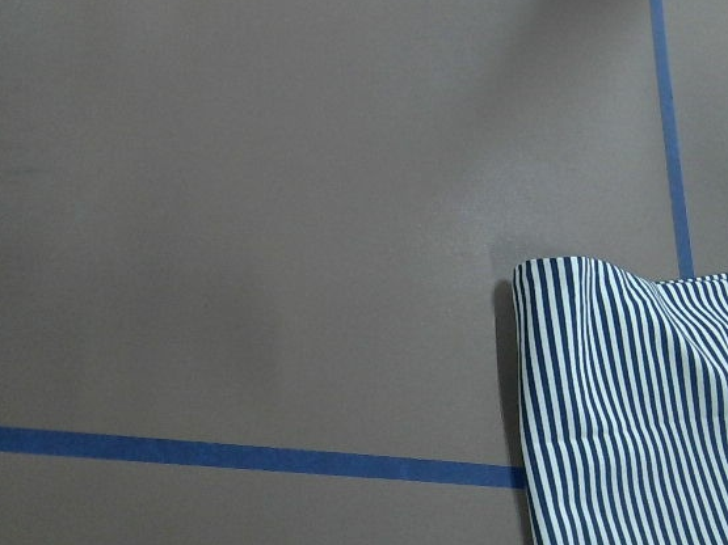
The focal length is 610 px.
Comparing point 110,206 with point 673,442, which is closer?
point 110,206

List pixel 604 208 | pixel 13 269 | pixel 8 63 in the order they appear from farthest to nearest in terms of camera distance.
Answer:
pixel 604 208, pixel 8 63, pixel 13 269

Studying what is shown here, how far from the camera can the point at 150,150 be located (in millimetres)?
301

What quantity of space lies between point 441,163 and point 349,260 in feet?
0.26

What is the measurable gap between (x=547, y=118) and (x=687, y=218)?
0.334ft

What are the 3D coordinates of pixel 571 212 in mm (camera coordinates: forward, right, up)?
(343, 117, 34)

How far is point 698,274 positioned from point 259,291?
0.25 m

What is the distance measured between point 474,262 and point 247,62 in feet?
0.53

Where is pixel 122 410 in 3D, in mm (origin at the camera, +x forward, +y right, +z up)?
(263, -104, -59)

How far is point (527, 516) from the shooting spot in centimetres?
28.7

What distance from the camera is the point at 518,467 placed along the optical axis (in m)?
0.29

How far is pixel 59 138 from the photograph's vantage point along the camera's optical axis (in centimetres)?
29.4

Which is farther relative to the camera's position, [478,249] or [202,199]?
[478,249]

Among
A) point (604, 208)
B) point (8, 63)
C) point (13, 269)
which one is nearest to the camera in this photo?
point (13, 269)

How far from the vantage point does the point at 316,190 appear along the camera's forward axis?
31.4 centimetres

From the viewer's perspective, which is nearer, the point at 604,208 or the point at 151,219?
the point at 151,219

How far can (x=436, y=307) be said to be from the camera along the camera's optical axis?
1.013 ft

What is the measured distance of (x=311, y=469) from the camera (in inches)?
10.70

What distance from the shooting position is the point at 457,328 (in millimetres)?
308

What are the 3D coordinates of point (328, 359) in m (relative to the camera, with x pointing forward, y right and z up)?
(0.288, -0.017, -0.041)

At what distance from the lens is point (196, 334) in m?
0.28
